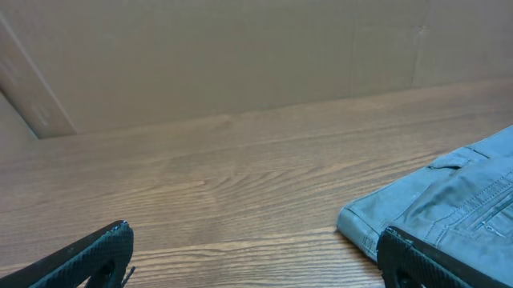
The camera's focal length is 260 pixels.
### How much farther forward along the gripper's pointing direction is the trousers seen at 447,203 than the fingertips? Round it.
17 cm

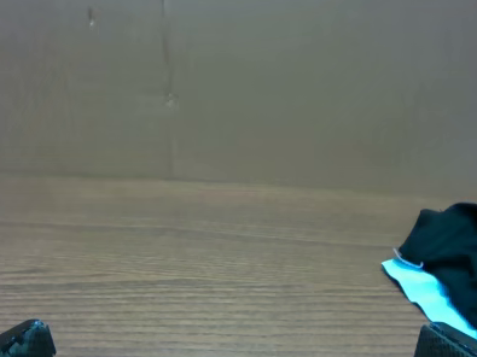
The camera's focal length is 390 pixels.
### How much farther forward along the gripper's pointing direction is the light-blue garment seen at 423,287 than the fingertips? Round it.
26 cm

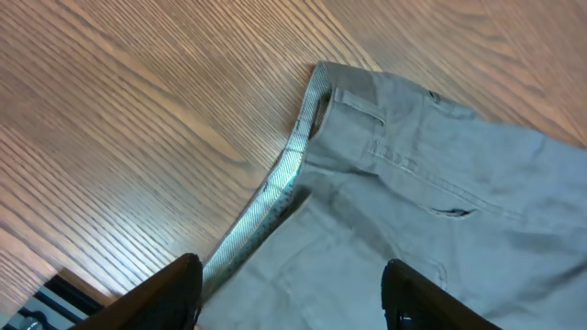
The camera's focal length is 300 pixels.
### How much farther forward along the gripper's pointing direction is the trousers seen at 437,188 than the fingertips? Round it.
20 cm

